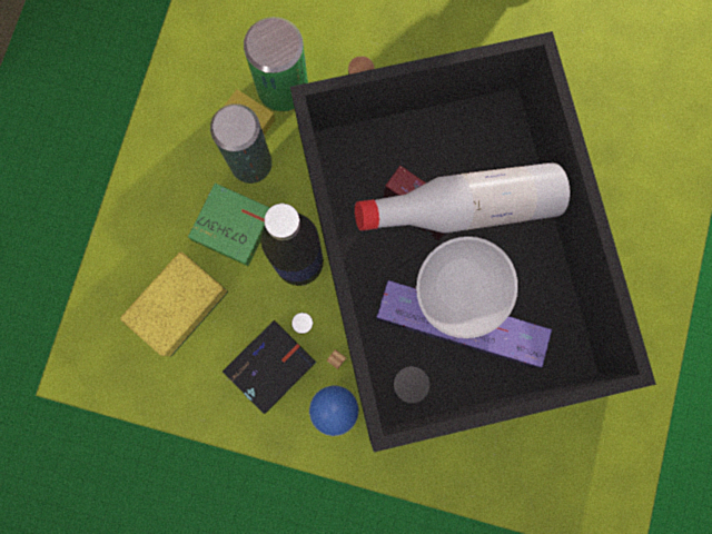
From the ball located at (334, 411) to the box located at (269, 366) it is 9.5 cm.
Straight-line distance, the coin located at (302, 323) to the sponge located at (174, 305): 15.2 cm.
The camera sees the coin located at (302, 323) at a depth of 82.3 cm.
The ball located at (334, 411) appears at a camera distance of 75.4 cm.
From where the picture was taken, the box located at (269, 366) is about 79.0 cm away.
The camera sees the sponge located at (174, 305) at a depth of 78.7 cm.
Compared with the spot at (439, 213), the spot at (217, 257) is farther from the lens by 13.2 cm.
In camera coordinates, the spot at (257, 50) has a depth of 74.9 cm.
